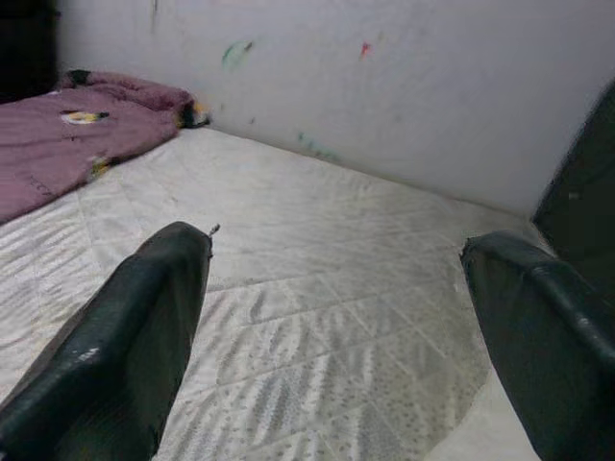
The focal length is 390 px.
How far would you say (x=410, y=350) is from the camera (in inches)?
25.94

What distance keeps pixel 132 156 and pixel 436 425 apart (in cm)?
96.8

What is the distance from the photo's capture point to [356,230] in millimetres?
969

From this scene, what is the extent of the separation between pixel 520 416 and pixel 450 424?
55.3 cm

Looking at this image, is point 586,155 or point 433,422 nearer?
point 433,422

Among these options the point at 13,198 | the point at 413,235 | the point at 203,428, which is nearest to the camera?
the point at 203,428

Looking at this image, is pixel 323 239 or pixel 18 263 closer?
pixel 18 263

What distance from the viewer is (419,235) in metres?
1.01

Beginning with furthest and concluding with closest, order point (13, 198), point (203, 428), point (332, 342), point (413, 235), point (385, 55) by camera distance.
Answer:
point (385, 55) → point (413, 235) → point (13, 198) → point (332, 342) → point (203, 428)

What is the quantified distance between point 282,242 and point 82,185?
19.12 inches

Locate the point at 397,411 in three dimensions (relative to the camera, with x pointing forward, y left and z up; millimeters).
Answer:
(550, -127, -263)

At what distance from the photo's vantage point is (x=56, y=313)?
578 mm

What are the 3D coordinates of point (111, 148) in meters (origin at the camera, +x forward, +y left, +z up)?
(1.032, 0.521, 0.206)

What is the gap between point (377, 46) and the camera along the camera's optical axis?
117.7 centimetres

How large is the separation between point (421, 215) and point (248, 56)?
764 millimetres

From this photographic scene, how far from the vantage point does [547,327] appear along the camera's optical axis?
2.69 inches

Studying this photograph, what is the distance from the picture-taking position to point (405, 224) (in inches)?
41.49

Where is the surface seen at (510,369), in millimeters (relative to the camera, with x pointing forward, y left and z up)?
(82, -43, -30)

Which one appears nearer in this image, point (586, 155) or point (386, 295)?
point (386, 295)

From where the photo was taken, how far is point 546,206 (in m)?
1.18

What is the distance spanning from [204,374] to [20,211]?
20.78 inches

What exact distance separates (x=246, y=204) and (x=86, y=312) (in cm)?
92.0

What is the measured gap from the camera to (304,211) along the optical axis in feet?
3.27
